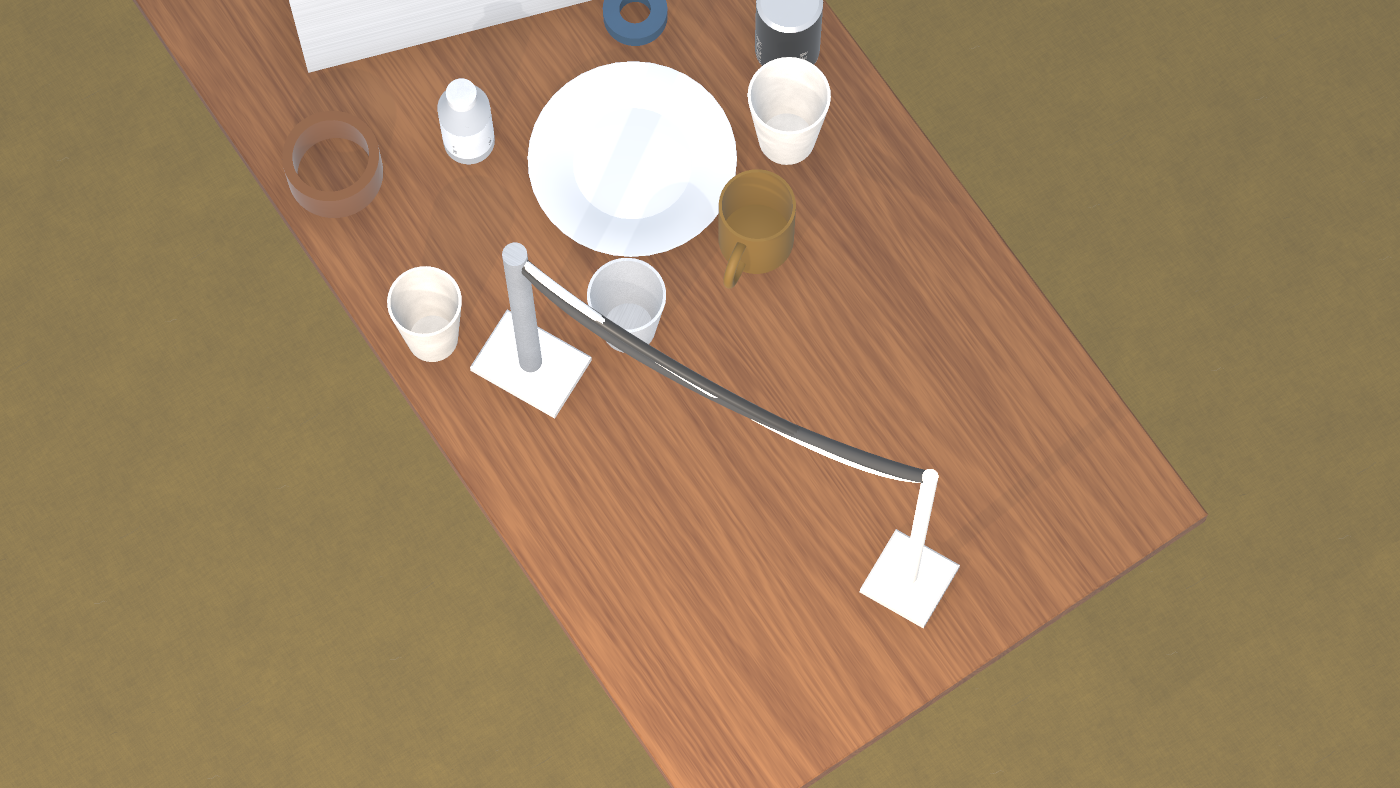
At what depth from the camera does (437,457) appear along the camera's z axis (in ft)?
14.91

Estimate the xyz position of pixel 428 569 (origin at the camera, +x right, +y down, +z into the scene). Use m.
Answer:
(-0.331, 0.214, 4.502)

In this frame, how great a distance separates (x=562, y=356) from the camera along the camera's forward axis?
363.6cm

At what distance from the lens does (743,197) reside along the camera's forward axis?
3.67 metres

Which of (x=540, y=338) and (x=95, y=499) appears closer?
(x=540, y=338)

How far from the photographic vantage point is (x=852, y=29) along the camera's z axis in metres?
4.72

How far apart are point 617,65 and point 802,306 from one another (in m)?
0.31

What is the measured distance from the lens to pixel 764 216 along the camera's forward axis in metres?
3.69

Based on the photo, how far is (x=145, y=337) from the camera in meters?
4.59

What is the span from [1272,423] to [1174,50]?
1.664 ft

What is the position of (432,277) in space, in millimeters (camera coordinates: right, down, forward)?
(-259, -113, 3579)

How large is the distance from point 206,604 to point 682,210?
108.3 cm

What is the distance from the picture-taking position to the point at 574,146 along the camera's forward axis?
371.4 centimetres

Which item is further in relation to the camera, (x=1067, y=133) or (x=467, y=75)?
(x=1067, y=133)

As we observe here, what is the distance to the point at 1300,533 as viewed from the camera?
451.3 centimetres

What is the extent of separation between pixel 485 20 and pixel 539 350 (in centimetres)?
37.3

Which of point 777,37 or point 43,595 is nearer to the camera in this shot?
point 777,37
